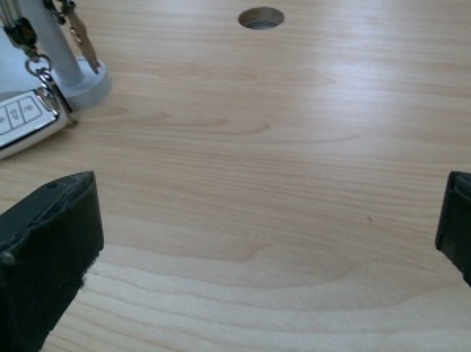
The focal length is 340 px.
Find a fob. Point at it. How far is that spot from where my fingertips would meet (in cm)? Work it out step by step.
Where the fingertips would meet: pixel (267, 183), depth ≈ 11.2 cm
Fob: pixel (14, 123), depth ≈ 24.4 cm
Ahead = object depth − fingertip depth = 24.4 − 11.2 = 13.2 cm
Right of the fingertips ≈ -17.0 cm
Down from the fingertips ≈ -3.5 cm
Straight-line distance = √(ahead² + right² + down²) = √(13.2² + (-17.0)² + (-3.5)²) = 21.8 cm
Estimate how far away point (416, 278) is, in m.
0.178
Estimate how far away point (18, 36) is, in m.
0.224
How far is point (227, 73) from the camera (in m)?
0.305
